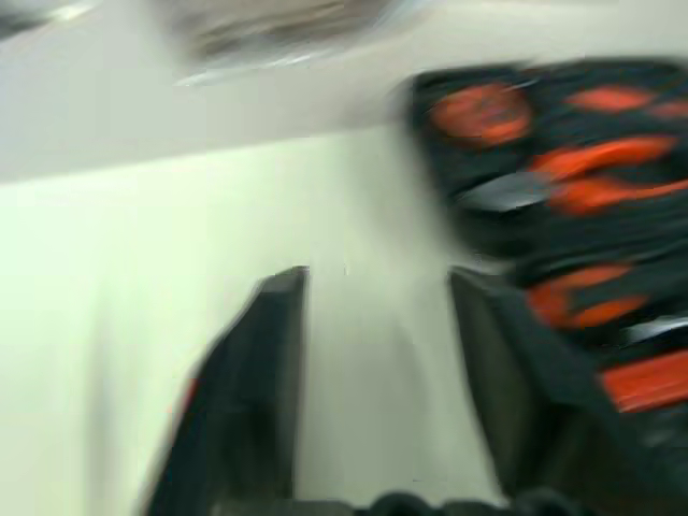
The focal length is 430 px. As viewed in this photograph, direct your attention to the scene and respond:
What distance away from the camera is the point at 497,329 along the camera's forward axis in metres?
0.07

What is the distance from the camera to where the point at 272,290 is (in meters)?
0.08

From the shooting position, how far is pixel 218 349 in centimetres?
6.8

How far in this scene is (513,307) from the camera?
0.07m

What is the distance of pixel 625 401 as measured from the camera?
0.534 ft

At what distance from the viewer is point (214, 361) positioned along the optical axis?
0.223ft

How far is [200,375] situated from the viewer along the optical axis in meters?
0.07
